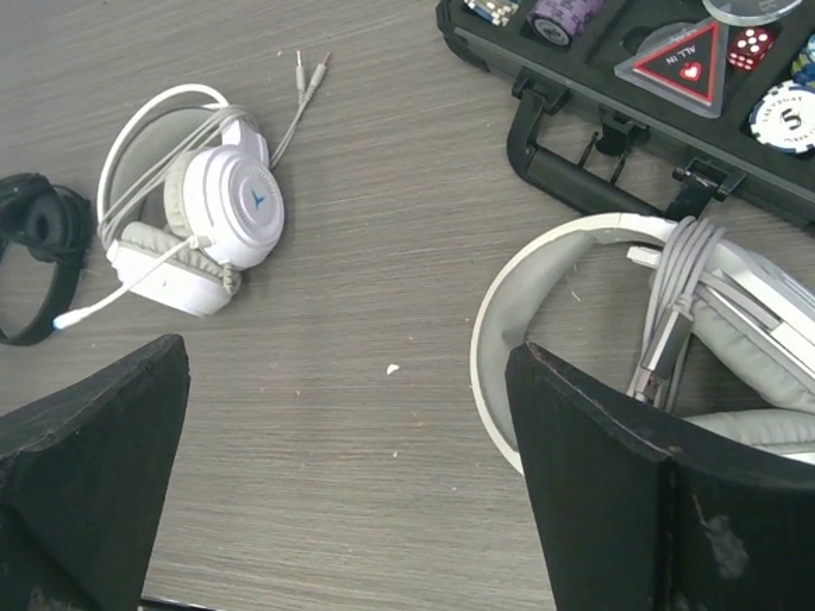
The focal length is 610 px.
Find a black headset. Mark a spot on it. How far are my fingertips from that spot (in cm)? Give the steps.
Where the fingertips would meet: at (345, 356), depth ≈ 14.9 cm
Black headset: at (37, 213), depth ≈ 60.8 cm
Forward = object depth − fingertip depth = 60.8 − 14.9 = 45.9 cm
Right of the fingertips ≈ -32.1 cm
Down from the fingertips ≈ -8.9 cm
Straight-line distance = √(forward² + right² + down²) = √(45.9² + (-32.1)² + (-8.9)²) = 56.7 cm
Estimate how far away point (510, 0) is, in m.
0.424
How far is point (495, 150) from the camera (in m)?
0.465
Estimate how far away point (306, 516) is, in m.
0.465
